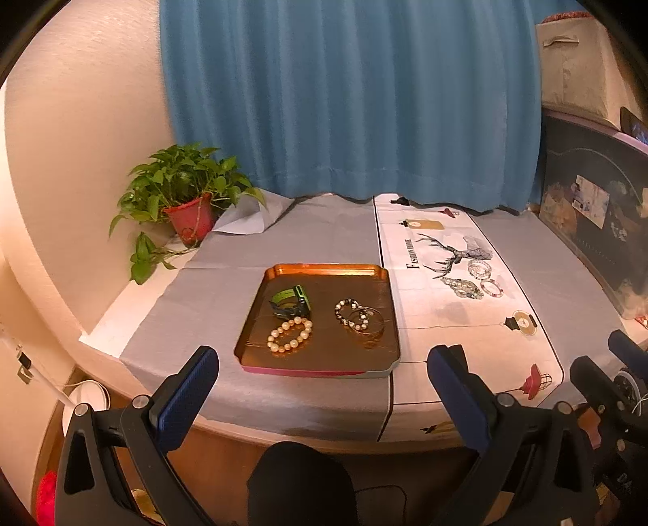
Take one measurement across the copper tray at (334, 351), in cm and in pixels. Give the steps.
Actual size ~ 25.9 cm
Opposite edges: (246, 319), (395, 321)
Apparent size = sqrt((395 - 246)**2 + (321 - 319)**2) = 149 px
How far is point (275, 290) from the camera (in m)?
0.50
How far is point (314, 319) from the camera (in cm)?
42.7
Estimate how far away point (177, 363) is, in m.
0.36
